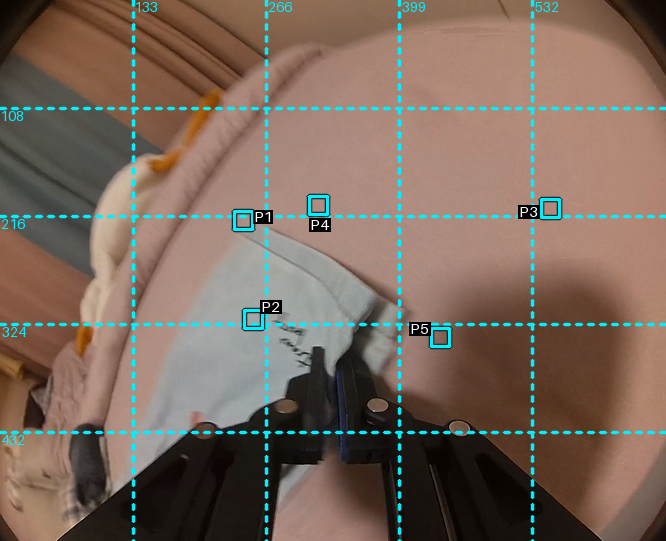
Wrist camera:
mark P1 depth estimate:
20.8 centimetres
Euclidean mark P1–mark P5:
17.8 centimetres
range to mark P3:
7.7 centimetres
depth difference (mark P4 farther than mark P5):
6.8 centimetres
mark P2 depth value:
14.5 centimetres
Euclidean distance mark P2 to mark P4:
7.7 centimetres
